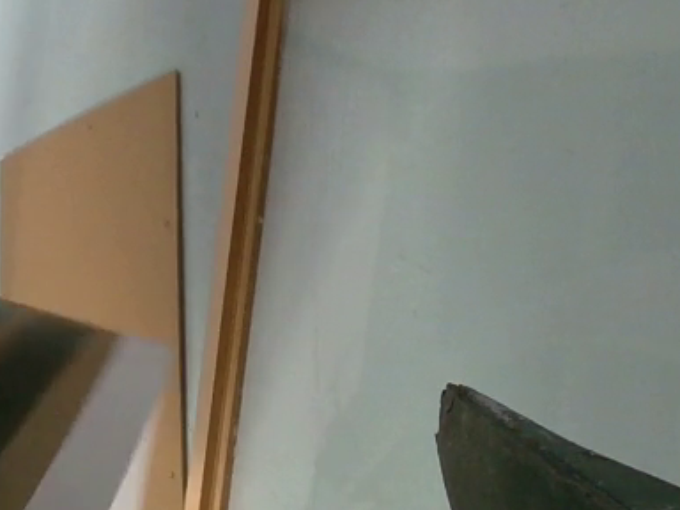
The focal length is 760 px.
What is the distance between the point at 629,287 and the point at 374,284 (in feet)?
0.415

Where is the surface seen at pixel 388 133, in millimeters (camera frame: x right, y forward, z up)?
(23, 400, 61)

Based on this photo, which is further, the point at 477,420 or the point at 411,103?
the point at 411,103

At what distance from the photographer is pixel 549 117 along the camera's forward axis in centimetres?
34.3

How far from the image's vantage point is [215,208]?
0.493m

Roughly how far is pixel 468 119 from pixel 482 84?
1.6 cm

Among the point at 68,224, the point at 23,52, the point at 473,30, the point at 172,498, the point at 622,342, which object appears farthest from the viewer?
the point at 23,52

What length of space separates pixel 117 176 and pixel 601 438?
0.403 meters

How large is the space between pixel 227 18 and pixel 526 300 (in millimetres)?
279

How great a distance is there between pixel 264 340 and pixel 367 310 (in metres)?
0.081

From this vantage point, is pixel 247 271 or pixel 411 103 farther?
pixel 247 271

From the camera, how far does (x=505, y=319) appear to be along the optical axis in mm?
348

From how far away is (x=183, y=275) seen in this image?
51.3cm

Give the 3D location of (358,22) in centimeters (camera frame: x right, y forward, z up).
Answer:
(0.8, 42.0, 12.3)

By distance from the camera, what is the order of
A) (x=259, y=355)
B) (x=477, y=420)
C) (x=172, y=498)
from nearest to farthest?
1. (x=477, y=420)
2. (x=259, y=355)
3. (x=172, y=498)

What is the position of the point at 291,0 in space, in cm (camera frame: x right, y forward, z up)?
(-3.0, 45.8, 14.8)

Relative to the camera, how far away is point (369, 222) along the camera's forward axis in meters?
0.405

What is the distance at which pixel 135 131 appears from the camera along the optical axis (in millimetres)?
564

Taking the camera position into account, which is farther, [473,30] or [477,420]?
[473,30]

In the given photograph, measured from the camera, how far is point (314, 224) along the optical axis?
1.415ft

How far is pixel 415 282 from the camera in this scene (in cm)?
38.2

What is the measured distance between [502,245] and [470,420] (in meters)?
0.227

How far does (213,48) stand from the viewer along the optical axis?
0.508 meters
